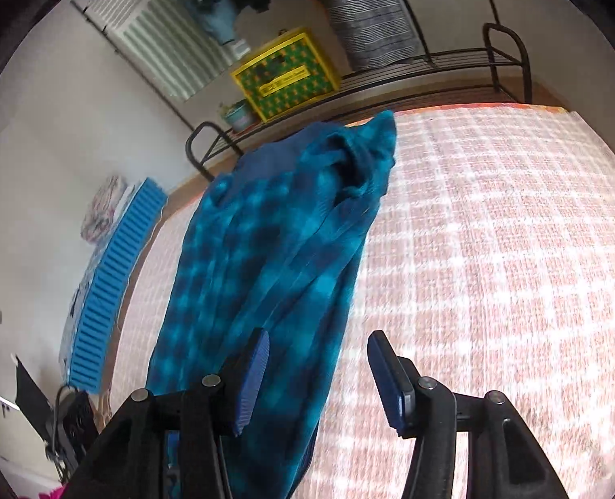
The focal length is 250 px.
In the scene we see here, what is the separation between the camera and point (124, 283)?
1.56 m

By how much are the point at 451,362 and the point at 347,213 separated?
0.17 metres

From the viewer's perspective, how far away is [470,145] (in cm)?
25.9

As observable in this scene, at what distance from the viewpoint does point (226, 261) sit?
0.32 metres

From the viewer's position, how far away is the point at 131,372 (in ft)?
1.25

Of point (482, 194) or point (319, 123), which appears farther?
point (319, 123)

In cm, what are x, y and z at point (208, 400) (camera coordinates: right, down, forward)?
(-3.2, 4.6, 6.3)

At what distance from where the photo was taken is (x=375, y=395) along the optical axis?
0.17m

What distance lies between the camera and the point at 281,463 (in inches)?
5.68

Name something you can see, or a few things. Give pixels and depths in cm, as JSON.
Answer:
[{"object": "potted plant", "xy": [240, 115], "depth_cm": 95.5}, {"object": "black metal rack", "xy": [393, 72], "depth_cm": 72.3}]

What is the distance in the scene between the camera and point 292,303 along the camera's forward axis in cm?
22.7

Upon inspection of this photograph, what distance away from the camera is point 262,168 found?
16.55 inches

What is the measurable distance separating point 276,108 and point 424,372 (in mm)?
986

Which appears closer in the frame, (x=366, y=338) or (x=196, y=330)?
(x=366, y=338)

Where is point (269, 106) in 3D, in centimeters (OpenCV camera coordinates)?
(-15.3, -56.8, 86.1)

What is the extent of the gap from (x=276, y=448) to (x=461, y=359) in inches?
6.51

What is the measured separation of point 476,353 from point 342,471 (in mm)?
143

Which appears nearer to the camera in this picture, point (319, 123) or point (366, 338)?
point (366, 338)
